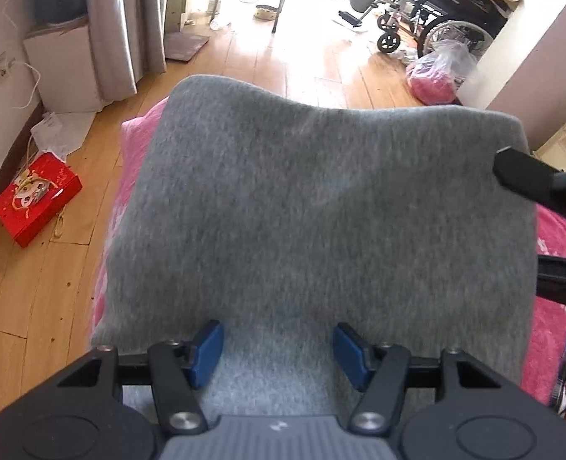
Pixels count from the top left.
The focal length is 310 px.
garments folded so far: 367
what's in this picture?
a gripper with blue-tipped fingers is over a grey piece of cloth lying on something pink, with a wooden floor, a red box and a wheelchair in the background.
Find which of the surface at <162, 201> and the point located at <63, 72> lies farther from the camera.
point located at <63, 72>
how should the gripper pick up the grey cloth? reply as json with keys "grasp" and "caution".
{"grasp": "pinch a fold or an edge of the cloth between the two fingers and lift slowly", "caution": "avoid grabbing the pink fabric underneath along with it"}
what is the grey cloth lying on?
the grey cloth is lying on top of pink fabric.
For the red box located at <38, 200> and the folded grey garment located at <317, 206>, whose distance to the camera is larger?
red box
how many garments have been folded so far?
367 garments have been folded so far.
